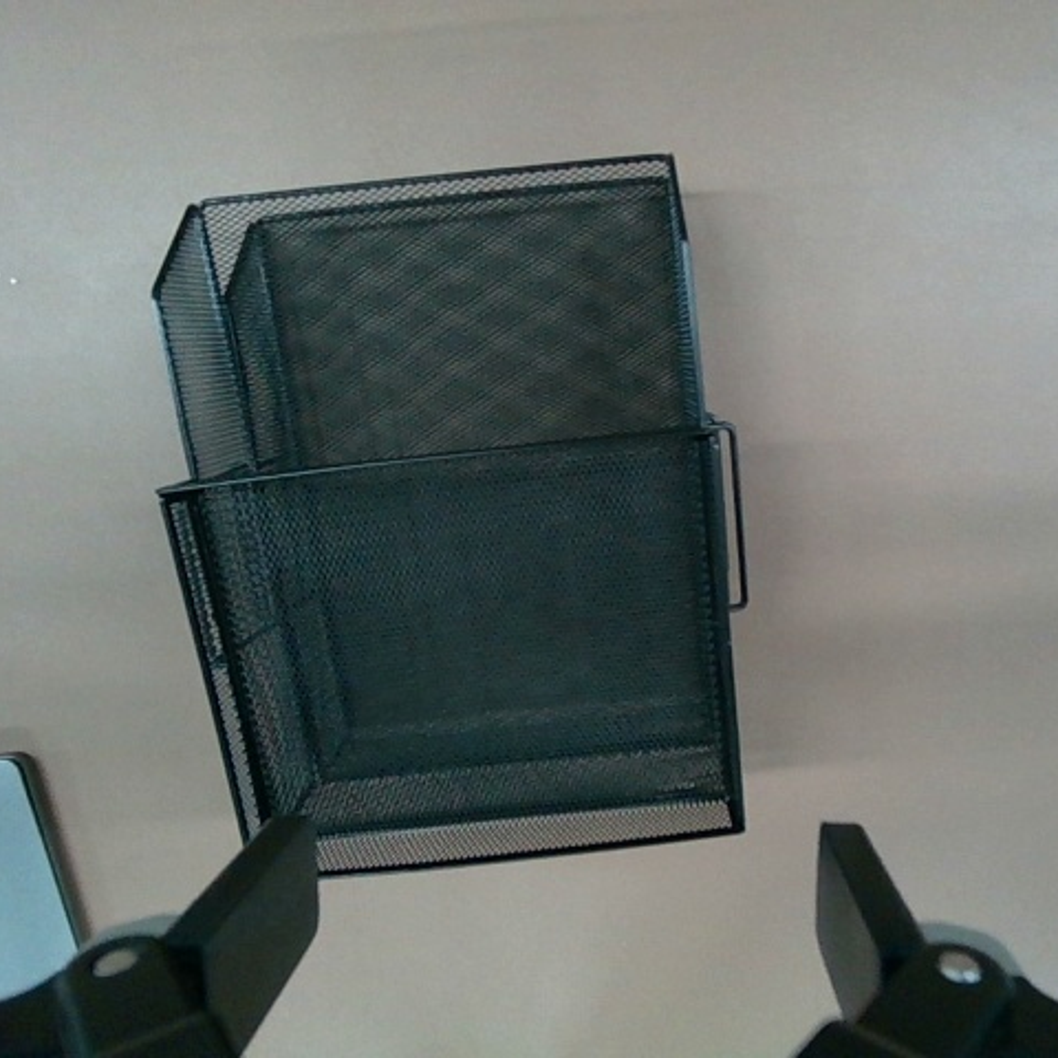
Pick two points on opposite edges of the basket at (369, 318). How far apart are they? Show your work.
Actual size ≈ 37.7 cm
Opposite edges: (418, 178), (488, 858)
Size in the image = √((488 - 418)² + (858 - 178)²) = 684 px
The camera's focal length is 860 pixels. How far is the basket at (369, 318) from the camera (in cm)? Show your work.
Distance from the camera = focal length × actual size / size in the image = 860 × 37.7 / 684 = 47.4 cm
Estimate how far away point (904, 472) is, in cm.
53.6
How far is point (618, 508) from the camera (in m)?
0.531
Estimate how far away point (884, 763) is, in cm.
57.8
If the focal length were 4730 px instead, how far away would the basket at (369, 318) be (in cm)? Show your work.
Distance from the camera = focal length × actual size / size in the image = 4730 × 37.7 / 684 = 260.7 cm
